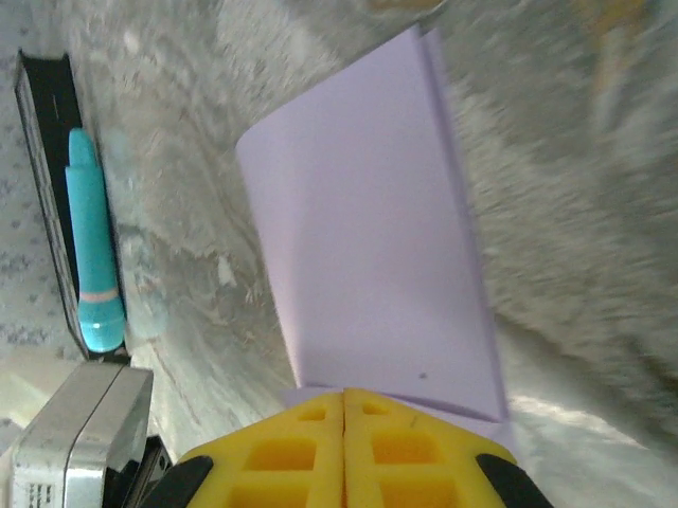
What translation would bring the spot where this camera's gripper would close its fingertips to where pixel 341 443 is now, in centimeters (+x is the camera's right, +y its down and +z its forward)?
(-0.1, -0.4, -2.6)

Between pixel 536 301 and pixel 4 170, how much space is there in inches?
29.69

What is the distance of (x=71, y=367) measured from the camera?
13.1 centimetres

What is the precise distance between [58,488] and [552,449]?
0.129m

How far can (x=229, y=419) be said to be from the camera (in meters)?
0.268

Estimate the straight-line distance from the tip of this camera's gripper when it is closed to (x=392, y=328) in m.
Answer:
0.043

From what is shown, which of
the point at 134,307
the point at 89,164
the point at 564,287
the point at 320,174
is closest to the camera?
the point at 564,287

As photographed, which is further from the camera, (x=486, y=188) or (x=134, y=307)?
(x=134, y=307)

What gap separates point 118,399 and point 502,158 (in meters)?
0.127

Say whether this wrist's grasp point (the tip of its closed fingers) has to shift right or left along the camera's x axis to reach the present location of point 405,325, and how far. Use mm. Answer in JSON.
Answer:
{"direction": "right", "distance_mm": 19}

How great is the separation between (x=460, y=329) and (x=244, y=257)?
0.408 ft

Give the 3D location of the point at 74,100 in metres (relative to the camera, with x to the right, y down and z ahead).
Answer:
(-0.295, -0.172, 0.454)

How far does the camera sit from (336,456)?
0.064m

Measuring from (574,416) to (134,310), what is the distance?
441 millimetres

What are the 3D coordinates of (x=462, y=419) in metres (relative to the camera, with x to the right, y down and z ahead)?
(0.034, 0.047, 0.116)

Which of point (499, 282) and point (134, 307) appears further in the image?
point (134, 307)

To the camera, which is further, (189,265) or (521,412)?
(189,265)

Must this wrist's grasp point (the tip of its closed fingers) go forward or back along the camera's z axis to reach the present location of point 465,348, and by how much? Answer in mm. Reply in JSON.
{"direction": "forward", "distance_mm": 17}

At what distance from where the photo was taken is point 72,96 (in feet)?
1.484

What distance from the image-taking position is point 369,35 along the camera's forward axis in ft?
0.379

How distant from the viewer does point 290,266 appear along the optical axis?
17.2cm

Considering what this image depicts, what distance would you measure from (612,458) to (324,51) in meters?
0.132

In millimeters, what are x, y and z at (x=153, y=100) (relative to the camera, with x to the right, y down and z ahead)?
(-120, -99, 264)

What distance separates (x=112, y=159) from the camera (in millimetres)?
379

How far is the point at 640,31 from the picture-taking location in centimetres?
6.9

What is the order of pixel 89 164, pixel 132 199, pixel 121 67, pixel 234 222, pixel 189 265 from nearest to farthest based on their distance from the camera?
1. pixel 234 222
2. pixel 189 265
3. pixel 121 67
4. pixel 132 199
5. pixel 89 164

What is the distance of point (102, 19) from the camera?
322mm
